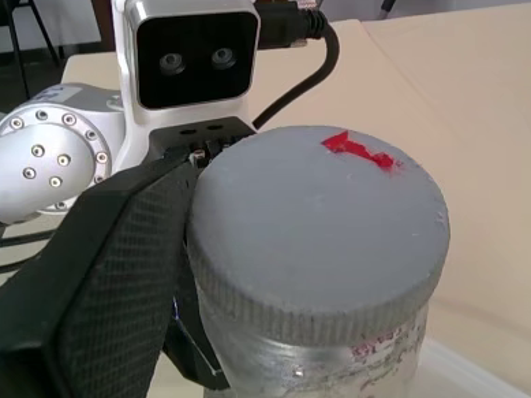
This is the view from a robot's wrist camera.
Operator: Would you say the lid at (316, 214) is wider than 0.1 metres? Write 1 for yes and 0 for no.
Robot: 0
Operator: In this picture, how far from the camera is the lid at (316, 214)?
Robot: That's 0.097 metres.
